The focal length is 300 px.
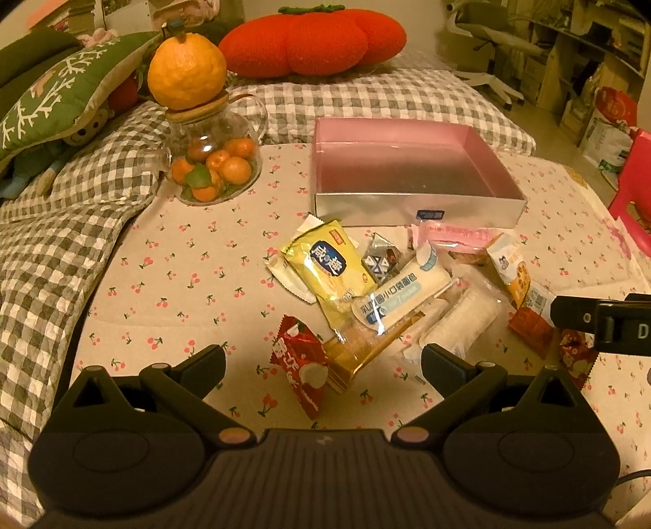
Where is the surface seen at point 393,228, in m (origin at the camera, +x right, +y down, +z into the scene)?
(0.078, -0.052, 0.324)

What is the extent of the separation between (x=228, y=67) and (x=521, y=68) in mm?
2379

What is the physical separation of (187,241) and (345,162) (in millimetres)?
236

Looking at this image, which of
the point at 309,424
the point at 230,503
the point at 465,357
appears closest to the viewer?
the point at 230,503

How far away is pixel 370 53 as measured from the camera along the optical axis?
406 mm

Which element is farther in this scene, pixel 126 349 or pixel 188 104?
pixel 188 104

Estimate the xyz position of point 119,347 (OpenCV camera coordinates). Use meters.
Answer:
(-0.198, 0.070, 0.241)

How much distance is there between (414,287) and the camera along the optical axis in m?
0.238

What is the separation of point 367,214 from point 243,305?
15.6 centimetres

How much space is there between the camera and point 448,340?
224mm

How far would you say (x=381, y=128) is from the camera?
1.377ft

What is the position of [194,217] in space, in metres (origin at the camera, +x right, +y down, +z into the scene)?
(-0.162, -0.074, 0.353)

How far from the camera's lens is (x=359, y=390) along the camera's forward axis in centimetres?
22.1

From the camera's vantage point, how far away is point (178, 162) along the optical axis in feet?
1.086

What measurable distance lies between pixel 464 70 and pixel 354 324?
7.803 ft

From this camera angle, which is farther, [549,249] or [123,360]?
[549,249]

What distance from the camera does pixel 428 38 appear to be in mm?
1580

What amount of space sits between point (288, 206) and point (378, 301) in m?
0.182

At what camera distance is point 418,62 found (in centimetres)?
57.4

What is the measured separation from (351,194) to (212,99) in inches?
8.00

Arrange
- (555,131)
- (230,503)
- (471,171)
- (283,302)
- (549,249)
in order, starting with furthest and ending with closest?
(555,131) > (471,171) > (549,249) > (283,302) > (230,503)

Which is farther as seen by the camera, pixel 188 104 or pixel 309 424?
pixel 188 104

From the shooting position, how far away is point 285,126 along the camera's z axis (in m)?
0.426
